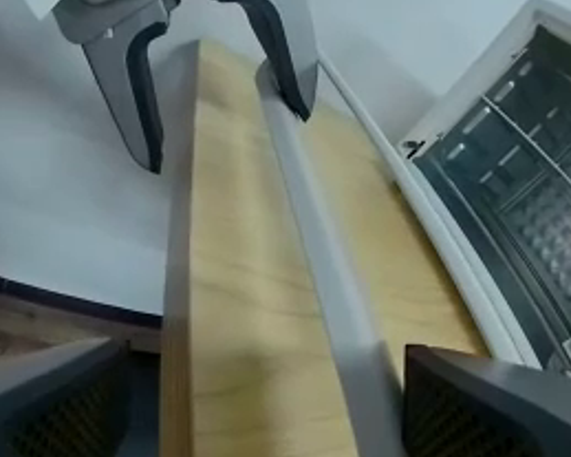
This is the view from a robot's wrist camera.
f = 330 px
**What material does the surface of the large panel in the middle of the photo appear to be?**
Light-coloured wood

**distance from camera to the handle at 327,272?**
11.0 cm

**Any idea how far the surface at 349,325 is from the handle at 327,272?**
1.9 cm

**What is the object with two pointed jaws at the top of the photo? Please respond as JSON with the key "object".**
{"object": "gripper"}

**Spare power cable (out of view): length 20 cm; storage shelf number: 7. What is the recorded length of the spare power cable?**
The recorded length of the spare power cable is 20 cm.

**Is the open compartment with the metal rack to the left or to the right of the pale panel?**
To the right

